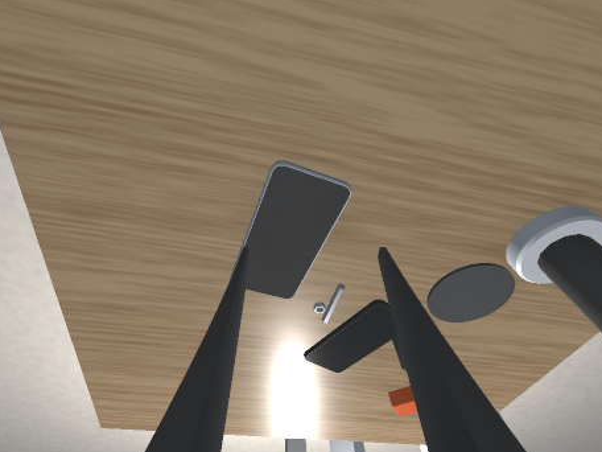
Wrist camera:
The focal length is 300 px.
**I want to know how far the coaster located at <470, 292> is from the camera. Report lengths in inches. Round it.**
The coaster located at <470, 292> sits about 14 in away.

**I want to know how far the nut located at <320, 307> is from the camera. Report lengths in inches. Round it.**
The nut located at <320, 307> sits about 14 in away.

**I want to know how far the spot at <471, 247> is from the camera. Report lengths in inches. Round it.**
The spot at <471, 247> sits about 13 in away.

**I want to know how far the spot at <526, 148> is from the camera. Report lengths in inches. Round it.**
The spot at <526, 148> sits about 10 in away.

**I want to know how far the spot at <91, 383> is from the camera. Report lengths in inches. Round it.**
The spot at <91, 383> sits about 18 in away.

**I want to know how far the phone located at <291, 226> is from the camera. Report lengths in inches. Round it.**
The phone located at <291, 226> sits about 11 in away.

